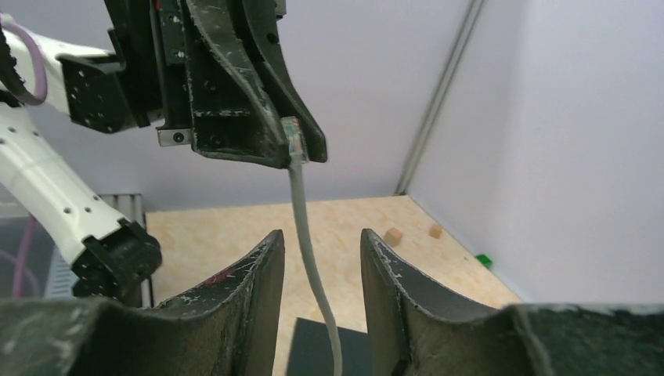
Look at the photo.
I want to know how far the surface at [166, 50] is from the camera.
approximately 0.183 meters
I want to know how far the surface at [248, 62] is from the camera.
approximately 0.169 meters
I want to know how far the surface at [249, 332] is from the camera.
approximately 0.077 meters
I want to know how far the surface at [210, 229] is from the camera.
approximately 0.680 meters
I want to know how far the surface at [73, 245] is from the camera.
approximately 0.380 meters
I want to know how far the surface at [106, 48] is from the camera.
approximately 0.551 meters
Could you estimate how far the surface at [187, 274] is from the camera?
approximately 0.572 meters
